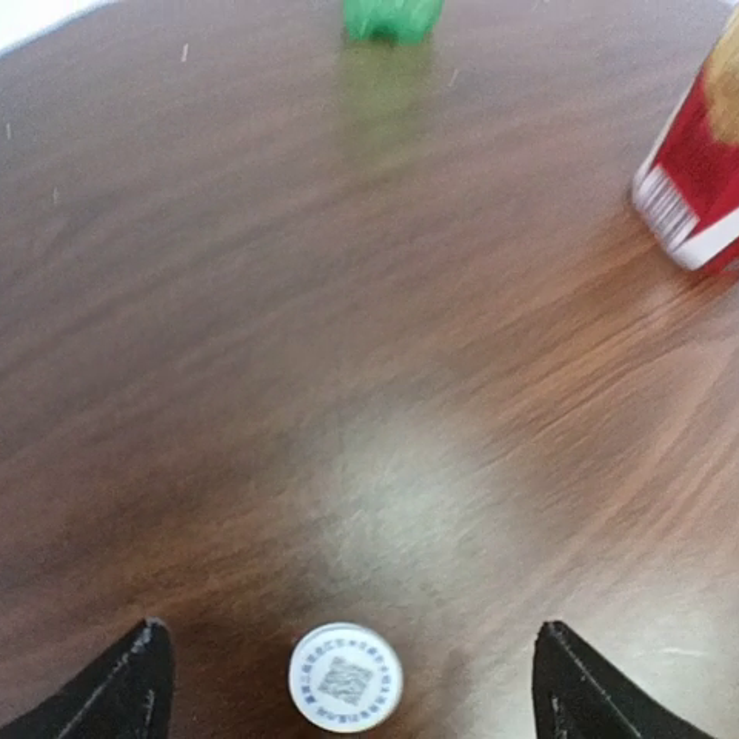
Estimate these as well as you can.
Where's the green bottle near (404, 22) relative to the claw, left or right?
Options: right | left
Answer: right
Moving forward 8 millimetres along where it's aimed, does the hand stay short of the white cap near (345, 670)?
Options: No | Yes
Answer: Yes
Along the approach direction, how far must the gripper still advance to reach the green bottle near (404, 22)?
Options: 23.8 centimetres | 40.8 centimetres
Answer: 23.8 centimetres
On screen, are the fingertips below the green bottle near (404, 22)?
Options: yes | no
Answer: yes
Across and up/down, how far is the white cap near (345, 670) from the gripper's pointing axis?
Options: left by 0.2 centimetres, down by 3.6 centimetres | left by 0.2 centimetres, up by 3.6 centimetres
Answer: left by 0.2 centimetres, down by 3.6 centimetres
